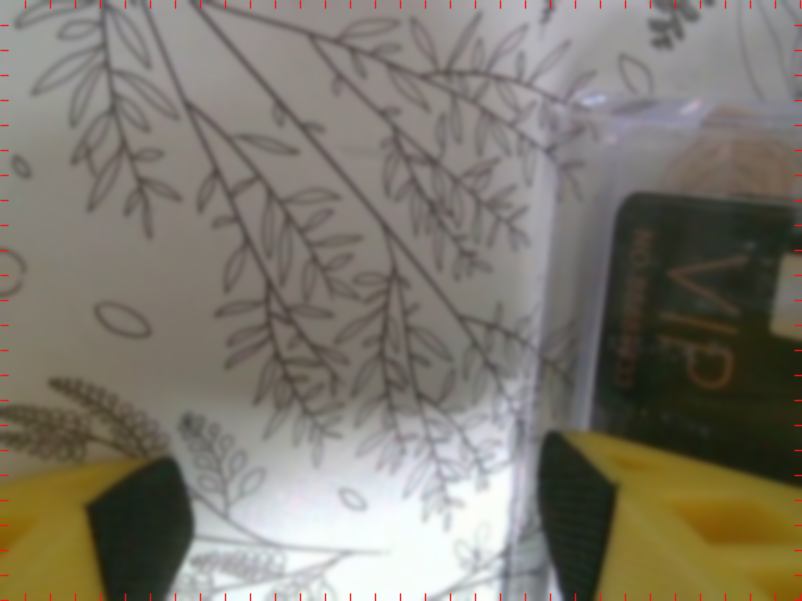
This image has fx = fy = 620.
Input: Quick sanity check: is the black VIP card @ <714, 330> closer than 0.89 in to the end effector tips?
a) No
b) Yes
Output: a
